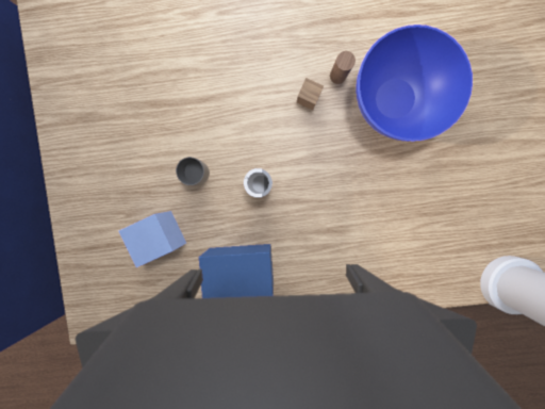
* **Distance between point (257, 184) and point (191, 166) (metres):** 0.112 m
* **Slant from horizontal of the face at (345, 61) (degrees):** 0°
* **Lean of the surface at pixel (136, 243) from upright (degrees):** 90°
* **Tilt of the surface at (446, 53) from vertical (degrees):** 17°
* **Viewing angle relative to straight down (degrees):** 3°
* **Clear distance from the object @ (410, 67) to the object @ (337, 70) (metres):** 0.009 m
